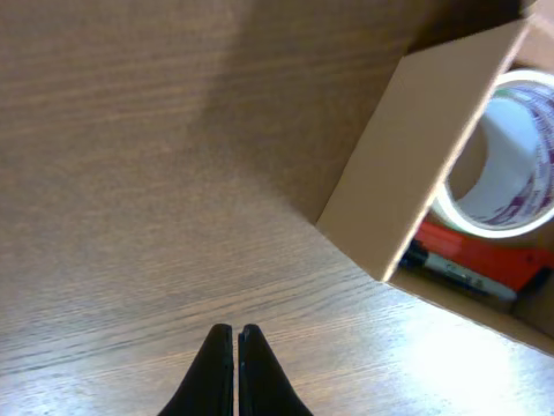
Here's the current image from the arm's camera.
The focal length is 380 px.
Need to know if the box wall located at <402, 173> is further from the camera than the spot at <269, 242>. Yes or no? No.
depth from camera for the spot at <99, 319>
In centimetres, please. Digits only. 26.6
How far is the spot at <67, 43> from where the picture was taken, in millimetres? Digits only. 225
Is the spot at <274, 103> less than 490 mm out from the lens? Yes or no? Yes.
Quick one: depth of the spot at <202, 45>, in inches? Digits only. 9.5
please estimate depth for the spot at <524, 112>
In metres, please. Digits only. 0.256
